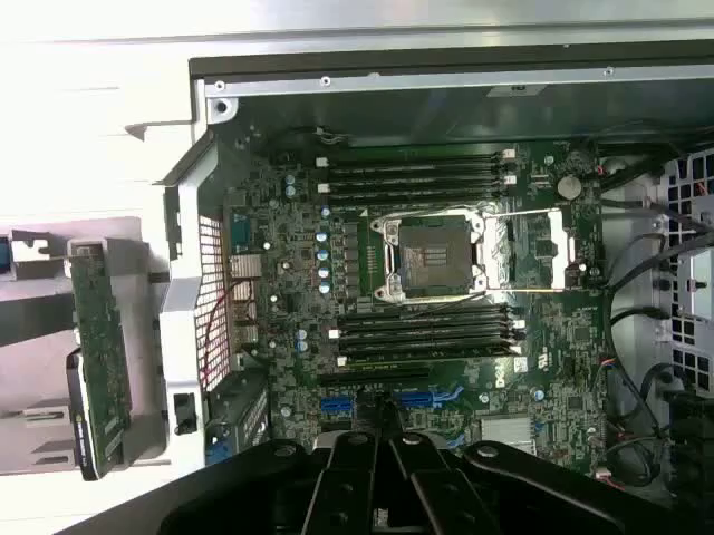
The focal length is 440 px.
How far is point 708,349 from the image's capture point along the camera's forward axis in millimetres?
340

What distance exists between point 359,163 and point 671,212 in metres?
0.264

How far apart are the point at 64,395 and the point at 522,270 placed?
0.399 meters

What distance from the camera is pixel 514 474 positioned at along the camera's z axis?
0.304 feet

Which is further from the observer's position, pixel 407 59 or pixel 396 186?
pixel 396 186

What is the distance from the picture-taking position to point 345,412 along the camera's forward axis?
361 mm

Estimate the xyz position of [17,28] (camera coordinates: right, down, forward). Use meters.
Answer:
(-0.284, -0.205, 0.365)

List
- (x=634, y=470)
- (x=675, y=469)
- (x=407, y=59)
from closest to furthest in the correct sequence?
(x=407, y=59) < (x=675, y=469) < (x=634, y=470)

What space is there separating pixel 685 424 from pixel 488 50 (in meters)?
0.299

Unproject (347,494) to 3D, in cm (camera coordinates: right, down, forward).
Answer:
(-0.2, 4.1, 8.1)

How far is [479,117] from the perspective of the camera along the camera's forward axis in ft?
0.948

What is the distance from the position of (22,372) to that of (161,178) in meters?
0.278

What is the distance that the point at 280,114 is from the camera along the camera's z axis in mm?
246

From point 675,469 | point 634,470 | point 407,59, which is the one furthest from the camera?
point 634,470

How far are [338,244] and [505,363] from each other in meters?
0.171

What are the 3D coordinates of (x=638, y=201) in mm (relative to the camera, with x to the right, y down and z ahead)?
(247, -63, 380)

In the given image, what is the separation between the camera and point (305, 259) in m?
0.356

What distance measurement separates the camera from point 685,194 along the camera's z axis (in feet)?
1.158

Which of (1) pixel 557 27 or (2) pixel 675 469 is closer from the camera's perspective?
(2) pixel 675 469

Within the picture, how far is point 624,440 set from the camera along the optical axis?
14.41 inches

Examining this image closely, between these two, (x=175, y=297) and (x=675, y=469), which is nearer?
(x=175, y=297)

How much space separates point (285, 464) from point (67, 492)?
0.396m

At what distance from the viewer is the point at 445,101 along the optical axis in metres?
0.243
